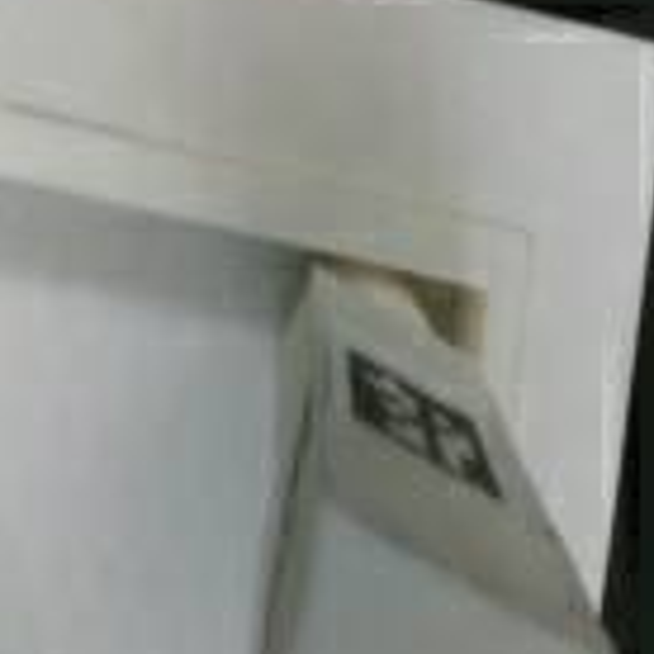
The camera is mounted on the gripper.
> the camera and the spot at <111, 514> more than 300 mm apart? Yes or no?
No
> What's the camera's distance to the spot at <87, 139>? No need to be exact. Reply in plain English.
127 mm.
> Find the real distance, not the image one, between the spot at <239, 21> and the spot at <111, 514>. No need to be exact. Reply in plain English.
Roughly 72 mm.
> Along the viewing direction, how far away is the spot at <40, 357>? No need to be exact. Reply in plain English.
I'd estimate 159 mm.
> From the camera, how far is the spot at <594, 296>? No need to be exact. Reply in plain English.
I'd say 133 mm.
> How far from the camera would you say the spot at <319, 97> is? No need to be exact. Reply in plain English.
Its depth is about 127 mm.
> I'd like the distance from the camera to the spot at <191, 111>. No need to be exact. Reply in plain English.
Estimated at 127 mm.
